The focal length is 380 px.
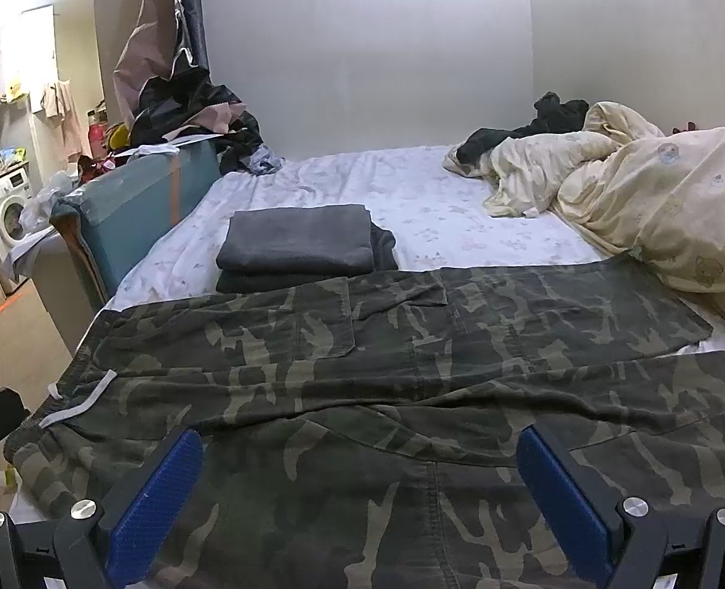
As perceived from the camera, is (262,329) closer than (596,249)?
Yes

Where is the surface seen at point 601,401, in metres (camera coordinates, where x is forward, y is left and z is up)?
(0.331, -0.253, -0.108)

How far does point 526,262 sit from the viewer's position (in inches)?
24.30

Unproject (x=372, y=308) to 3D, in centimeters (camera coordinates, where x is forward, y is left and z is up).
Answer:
(52.0, -1.3, -1.9)

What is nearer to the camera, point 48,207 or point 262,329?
point 262,329

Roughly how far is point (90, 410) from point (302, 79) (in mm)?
1539

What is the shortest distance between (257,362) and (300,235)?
26.0 centimetres

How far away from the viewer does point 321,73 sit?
4.742 ft

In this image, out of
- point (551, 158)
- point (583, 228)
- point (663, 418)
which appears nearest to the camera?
point (663, 418)

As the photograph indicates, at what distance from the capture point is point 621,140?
80.4cm

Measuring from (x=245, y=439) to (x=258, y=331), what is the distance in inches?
7.47

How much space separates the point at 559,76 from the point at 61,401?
75.71 inches

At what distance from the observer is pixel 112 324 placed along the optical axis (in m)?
0.472

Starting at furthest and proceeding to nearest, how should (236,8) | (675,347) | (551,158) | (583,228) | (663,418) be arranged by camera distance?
(236,8), (551,158), (583,228), (675,347), (663,418)

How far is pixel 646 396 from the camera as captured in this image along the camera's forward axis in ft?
1.060

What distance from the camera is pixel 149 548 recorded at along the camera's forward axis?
0.062m

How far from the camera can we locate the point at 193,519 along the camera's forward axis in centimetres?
23.9

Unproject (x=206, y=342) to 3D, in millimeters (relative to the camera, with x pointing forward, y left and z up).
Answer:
(467, 206, -61)

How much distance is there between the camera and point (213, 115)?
109.6cm

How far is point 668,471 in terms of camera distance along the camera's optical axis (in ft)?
0.781

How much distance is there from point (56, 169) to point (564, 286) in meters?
3.333

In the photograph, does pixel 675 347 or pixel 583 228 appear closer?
pixel 675 347

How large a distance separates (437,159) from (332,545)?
138.1 centimetres
